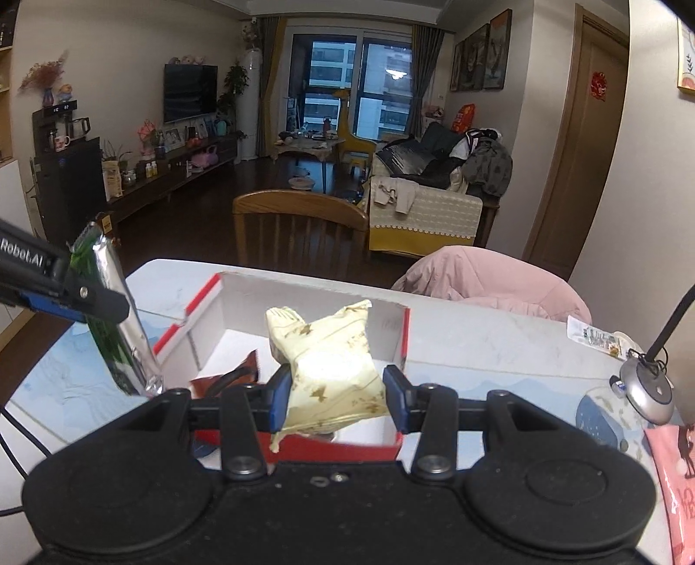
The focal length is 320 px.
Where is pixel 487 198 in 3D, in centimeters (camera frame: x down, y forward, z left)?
(-62.5, 185.0, -93.2)

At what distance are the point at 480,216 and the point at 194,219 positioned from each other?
230.3 cm

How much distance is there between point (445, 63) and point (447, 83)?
0.32 meters

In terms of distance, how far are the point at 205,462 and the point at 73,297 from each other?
28.0cm

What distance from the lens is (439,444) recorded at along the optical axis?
65 millimetres

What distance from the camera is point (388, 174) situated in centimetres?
241.9

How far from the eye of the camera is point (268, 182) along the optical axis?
3570 millimetres

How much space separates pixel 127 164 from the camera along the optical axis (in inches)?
94.45

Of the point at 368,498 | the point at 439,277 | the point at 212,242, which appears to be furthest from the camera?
the point at 212,242

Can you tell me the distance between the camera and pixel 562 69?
49.76 inches

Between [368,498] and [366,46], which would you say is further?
[366,46]

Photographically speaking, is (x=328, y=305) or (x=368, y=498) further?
(x=328, y=305)

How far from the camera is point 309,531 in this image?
4.1cm

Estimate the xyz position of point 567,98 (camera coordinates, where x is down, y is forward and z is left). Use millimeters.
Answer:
(-1245, 1367, -1425)

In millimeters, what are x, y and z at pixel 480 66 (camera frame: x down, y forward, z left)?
(-2100, 2197, -1272)

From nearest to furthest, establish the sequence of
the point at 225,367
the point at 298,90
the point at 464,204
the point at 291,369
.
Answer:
the point at 291,369 < the point at 225,367 < the point at 464,204 < the point at 298,90

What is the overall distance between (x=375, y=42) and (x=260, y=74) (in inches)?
69.15

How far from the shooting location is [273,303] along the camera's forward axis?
0.46m

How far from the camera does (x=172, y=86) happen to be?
8.697 ft

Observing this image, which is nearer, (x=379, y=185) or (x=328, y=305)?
(x=328, y=305)

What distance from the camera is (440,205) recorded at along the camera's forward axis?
184.7cm

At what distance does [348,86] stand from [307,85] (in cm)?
62.2

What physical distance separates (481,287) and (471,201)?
1262mm
